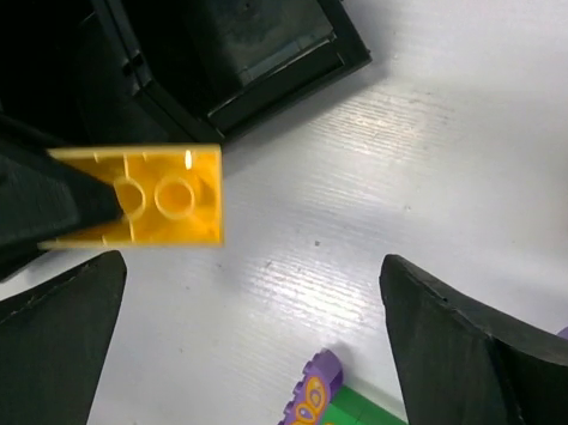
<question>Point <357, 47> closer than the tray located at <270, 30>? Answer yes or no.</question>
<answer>Yes</answer>
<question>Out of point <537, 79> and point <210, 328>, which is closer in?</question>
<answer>point <537, 79></answer>
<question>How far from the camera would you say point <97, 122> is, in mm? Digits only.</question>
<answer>385</answer>
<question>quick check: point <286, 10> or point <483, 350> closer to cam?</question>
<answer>point <483, 350></answer>
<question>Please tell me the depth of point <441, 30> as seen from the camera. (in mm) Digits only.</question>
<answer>285</answer>
